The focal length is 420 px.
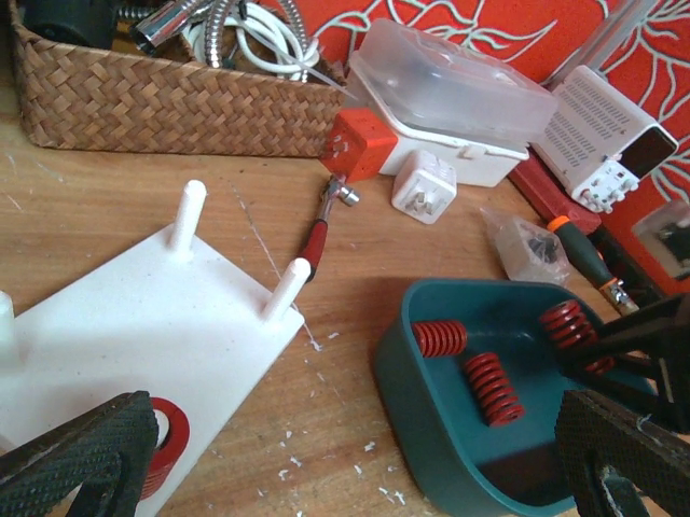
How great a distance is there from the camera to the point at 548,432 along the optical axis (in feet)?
1.174

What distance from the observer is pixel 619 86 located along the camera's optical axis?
2.356 feet

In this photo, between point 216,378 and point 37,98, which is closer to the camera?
point 216,378

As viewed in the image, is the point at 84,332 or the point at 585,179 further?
the point at 585,179

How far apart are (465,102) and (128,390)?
43.8cm

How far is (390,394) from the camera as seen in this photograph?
288 millimetres

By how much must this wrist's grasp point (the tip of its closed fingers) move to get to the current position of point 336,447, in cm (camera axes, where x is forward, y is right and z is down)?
(17.2, -1.1, 8.4)

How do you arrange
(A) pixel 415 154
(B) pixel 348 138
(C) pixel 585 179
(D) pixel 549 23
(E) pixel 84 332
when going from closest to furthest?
(E) pixel 84 332 < (B) pixel 348 138 < (A) pixel 415 154 < (C) pixel 585 179 < (D) pixel 549 23

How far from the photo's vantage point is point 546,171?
2.267ft

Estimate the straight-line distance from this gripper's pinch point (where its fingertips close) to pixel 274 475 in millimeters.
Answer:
175

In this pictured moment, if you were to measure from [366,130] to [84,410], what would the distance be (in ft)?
1.152

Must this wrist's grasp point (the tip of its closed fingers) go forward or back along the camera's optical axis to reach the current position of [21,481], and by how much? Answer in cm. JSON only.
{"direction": "back", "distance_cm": 3.6}

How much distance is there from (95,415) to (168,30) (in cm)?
33.0

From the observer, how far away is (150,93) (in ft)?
1.022

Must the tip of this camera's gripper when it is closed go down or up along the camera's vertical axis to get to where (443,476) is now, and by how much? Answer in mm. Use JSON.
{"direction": "down", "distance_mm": 90}

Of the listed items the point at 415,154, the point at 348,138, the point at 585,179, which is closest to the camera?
the point at 348,138

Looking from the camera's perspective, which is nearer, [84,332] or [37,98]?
[84,332]

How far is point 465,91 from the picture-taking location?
0.469 meters

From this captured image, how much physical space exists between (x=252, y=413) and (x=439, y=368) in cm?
16.0

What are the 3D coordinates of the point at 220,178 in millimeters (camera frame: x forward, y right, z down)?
(383, -120, -78)

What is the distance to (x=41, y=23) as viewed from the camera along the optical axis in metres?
0.257

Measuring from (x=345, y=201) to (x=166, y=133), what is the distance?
0.592 feet

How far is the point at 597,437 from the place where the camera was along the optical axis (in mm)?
79

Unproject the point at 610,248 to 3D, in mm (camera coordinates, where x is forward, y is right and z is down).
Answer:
(694, 430, -26)

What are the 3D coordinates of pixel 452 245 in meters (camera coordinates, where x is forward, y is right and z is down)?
(0.492, 0.117, -0.022)

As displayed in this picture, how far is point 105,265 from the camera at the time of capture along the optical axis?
0.258 meters

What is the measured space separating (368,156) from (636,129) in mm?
408
